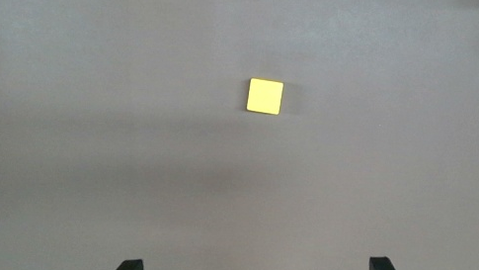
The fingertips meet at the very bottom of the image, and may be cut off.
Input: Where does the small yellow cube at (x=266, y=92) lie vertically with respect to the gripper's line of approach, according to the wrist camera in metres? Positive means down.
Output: -0.062
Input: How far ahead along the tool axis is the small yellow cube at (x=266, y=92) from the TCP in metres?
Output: 0.431
